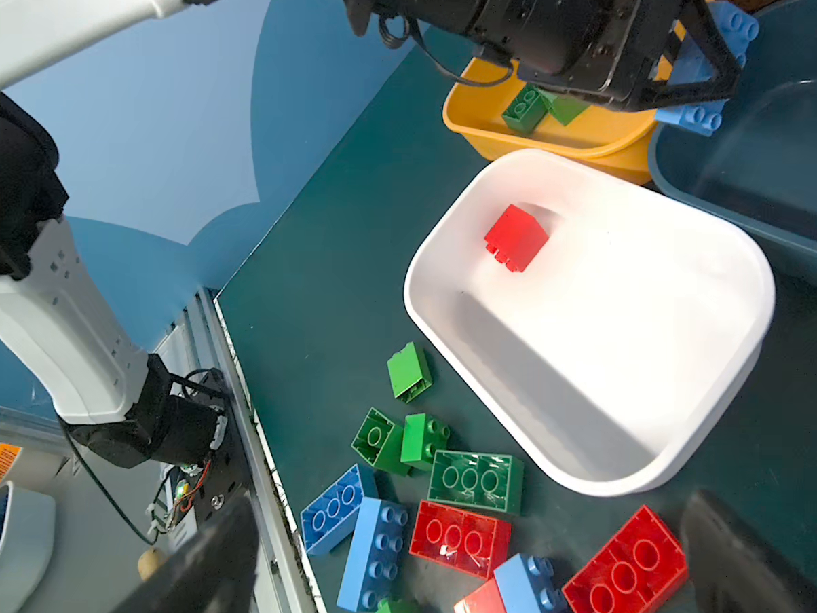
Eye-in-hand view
Prompt: Does moving the long blue brick at [382, 516] rightward, as the camera sees it, eat into the gap between it and the red block at [635, 573]?
Response: yes

Prompt: Would the red block at [635, 573] have to shift right in the image to move horizontally toward the long blue brick at [382, 516]?
Response: no

